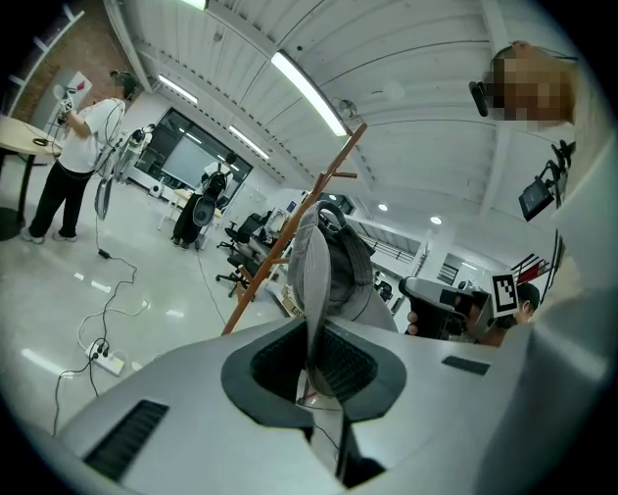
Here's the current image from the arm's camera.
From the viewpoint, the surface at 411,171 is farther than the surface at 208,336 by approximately 0.67 m.
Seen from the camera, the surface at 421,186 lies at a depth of 1.97 m.
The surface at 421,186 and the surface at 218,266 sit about 3.73 m from each other.
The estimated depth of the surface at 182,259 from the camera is 1.89 m.
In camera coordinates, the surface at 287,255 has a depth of 2.78 m.
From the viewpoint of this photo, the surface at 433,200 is 2.01 m away.
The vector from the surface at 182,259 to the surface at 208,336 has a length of 1.40 m.
